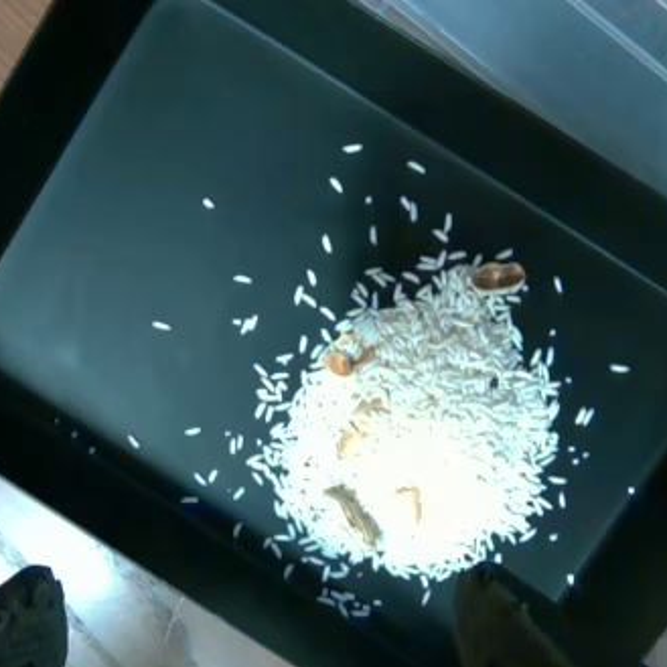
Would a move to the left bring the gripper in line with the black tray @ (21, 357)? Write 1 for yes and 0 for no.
1

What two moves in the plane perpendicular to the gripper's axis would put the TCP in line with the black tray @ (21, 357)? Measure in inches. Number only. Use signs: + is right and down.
(-3.5, 1.4)

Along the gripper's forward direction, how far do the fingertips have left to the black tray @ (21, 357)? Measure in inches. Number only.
6.2

